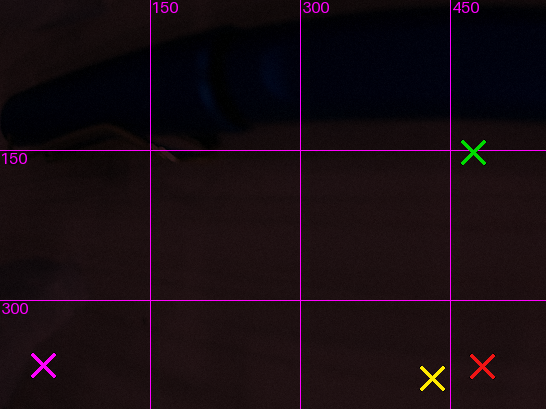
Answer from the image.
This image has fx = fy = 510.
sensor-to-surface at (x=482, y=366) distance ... 0.043 meters
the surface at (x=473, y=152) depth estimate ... 0.042 meters
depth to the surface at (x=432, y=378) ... 0.046 meters
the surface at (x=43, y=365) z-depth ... 0.102 meters
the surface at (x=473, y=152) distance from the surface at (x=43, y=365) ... 0.105 meters
